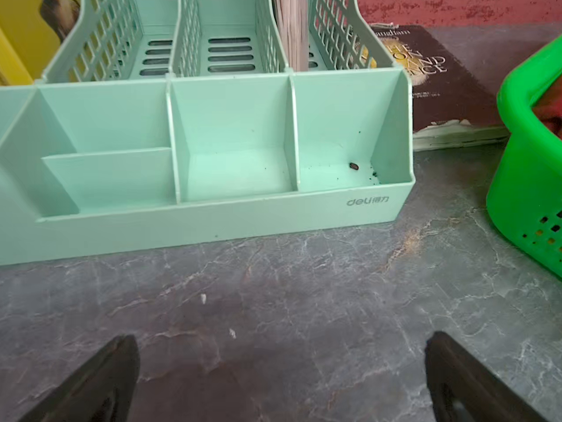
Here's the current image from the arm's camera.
Which way to the mint organizer located at (179, 219) from the tool tip, left or right?
left

How far does the camera sit from the mint organizer located at (179, 219), in cm?
19.8 centimeters

